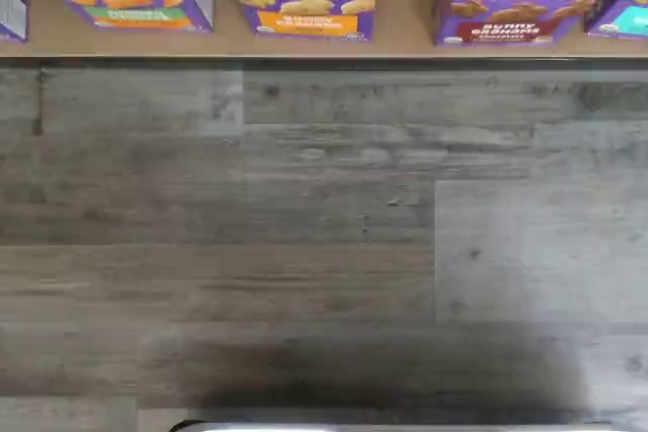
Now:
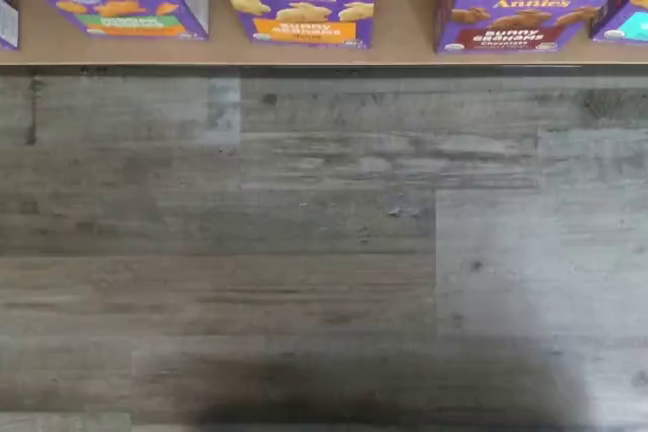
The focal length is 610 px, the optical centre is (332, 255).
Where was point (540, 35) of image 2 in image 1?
[537, 28]
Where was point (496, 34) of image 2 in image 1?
[493, 27]
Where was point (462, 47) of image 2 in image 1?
[461, 40]
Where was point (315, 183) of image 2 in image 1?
[317, 173]
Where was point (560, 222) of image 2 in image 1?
[555, 211]
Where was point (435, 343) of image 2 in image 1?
[434, 329]
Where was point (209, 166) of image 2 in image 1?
[213, 156]
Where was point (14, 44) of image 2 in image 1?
[22, 36]
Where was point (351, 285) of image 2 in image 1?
[352, 272]
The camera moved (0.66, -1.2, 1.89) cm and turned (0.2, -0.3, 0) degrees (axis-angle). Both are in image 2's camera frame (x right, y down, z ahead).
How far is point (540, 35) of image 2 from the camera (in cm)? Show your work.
In image 1: (537, 28)
Lens distortion: small
Corrected for the turn = (537, 28) rotated by (-0.2, 0.3, 0) degrees = (540, 30)
Shift in y = 30 - 35 = -5 px, too small to triangulate
Estimated depth ~ 63.6 cm
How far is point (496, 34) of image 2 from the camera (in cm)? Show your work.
In image 1: (493, 27)
Lens distortion: small
Corrected for the turn = (493, 27) rotated by (-0.2, 0.3, 0) degrees = (496, 29)
Shift in y = 29 - 34 = -5 px, too small to triangulate
Estimated depth ~ 63.2 cm
